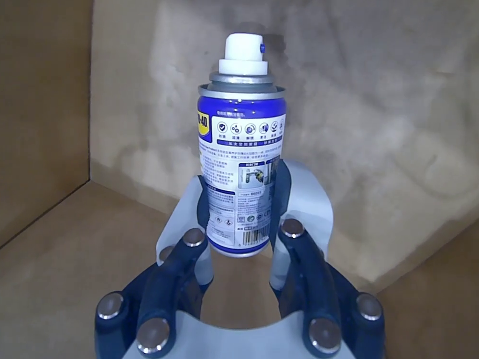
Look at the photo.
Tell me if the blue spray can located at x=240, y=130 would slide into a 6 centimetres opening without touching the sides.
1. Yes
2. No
1.
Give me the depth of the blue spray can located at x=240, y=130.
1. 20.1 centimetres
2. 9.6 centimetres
2.
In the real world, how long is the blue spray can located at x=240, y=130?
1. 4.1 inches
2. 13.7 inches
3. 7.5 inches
1.
